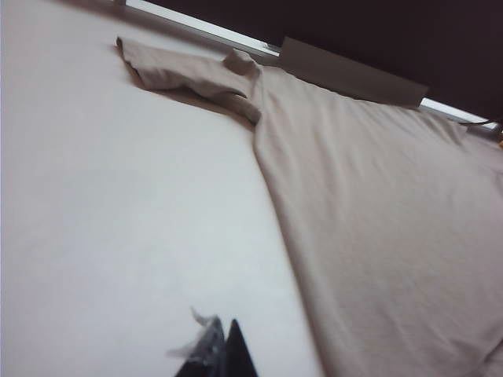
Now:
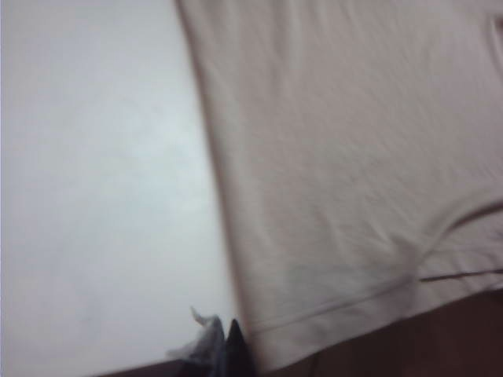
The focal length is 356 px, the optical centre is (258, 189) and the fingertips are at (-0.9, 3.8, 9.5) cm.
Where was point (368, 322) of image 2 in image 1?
out of view
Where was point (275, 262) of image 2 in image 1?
[352, 345]
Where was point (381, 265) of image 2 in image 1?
[447, 363]
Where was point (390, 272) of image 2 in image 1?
[457, 370]
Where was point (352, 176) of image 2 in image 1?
[406, 286]
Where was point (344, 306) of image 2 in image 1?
out of view
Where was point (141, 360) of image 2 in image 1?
out of view
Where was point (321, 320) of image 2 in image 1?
out of view
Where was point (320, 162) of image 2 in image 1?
[377, 272]
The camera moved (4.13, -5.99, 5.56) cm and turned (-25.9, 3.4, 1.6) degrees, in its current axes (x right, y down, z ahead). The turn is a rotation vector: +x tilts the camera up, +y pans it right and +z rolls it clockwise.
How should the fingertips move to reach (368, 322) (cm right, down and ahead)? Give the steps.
Match in image 1: out of view, so can't triangulate
Depth ≈ 23.1 cm
Right of the camera = (x − centre x) × depth ÷ focal length = (368 − 258) × 23.1 ÷ 356 = 7.1 cm
Down from the camera = (y − centre y) × depth ÷ focal length = (322 − 189) × 23.1 ÷ 356 = 8.6 cm
Offset = (right, down, depth) − fingertips = (7.1, 8.6, 23.1) − (-0.9, 3.8, 9.5) = (8.0, 4.8, 13.6) cm
If I closed now, would that point be between the fingertips? no
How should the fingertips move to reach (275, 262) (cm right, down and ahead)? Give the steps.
Match in image 1: (352, 345)
Lens distortion: small
Corrected for the turn = (352, 345) rotated by (25.9, -3.4, -1.6) degrees = (324, 172)
Parallax in y = 172 − 262 = -90 px
Pixels from centre = 172 − 189 = -17 px
Depth = (focal length × move down − pixels from centre × move ahead) ÷ parallax = (356 × (-5.99) − (-17) × 5.56) ÷ (-90) = (-2132.44 − (-94.52)) ÷ (-90) = -2037.92 ÷ (-90) = 22.6 cm
Right of the camera = (x − centre x) × depth ÷ focal length = (275 − 258) × 22.6 ÷ 356 = 1.1 cm
Down from the camera = (y − centre y) × depth ÷ focal length = (262 − 189) × 22.6 ÷ 356 = 4.6 cm
Offset = (right, down, depth) − fingertips = (1.1, 4.6, 22.6) − (-0.9, 3.8, 9.5) = (2.0, 0.8, 13.1) cm
If I closed now, would that point be between the fingertips? no
